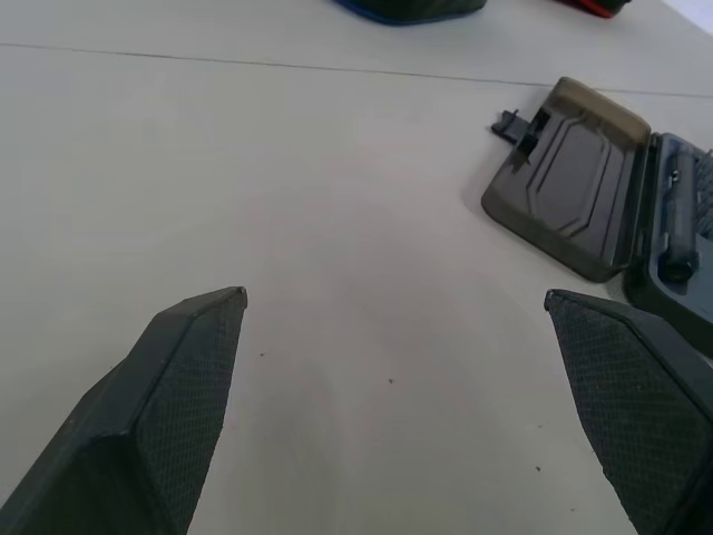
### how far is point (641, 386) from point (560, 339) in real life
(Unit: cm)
Close to 2.7 centimeters.

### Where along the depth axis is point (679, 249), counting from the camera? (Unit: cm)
22.7 centimeters or so.

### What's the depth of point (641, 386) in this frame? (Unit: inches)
2.7 inches from the camera.

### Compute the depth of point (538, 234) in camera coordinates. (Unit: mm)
Looks like 234 millimeters.

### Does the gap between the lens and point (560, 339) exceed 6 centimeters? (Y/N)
Y

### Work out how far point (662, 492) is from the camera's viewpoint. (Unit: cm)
The camera is 6.3 centimeters from point (662, 492).

